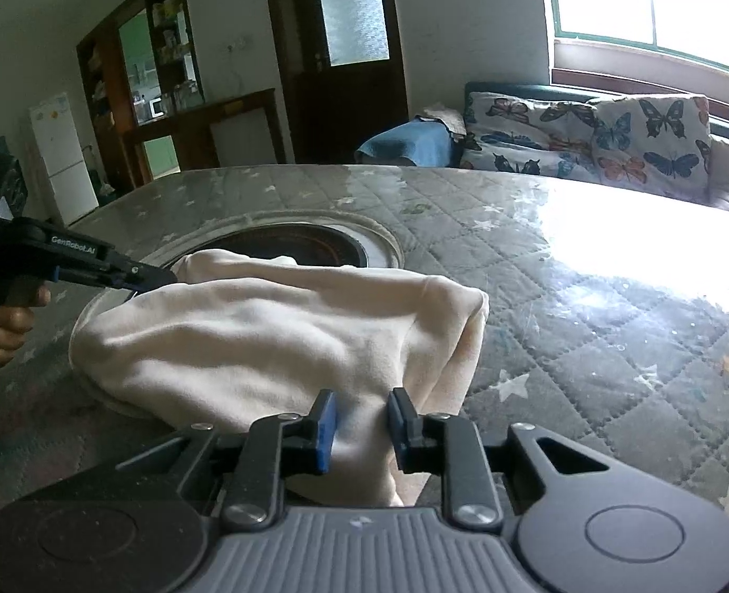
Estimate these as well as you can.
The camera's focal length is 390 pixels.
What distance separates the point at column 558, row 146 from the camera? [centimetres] 141 cm
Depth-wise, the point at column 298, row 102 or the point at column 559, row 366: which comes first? the point at column 559, row 366
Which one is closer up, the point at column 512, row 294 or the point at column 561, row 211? the point at column 512, row 294
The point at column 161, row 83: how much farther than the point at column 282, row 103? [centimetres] 44 cm
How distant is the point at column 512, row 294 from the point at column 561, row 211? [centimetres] 18 cm
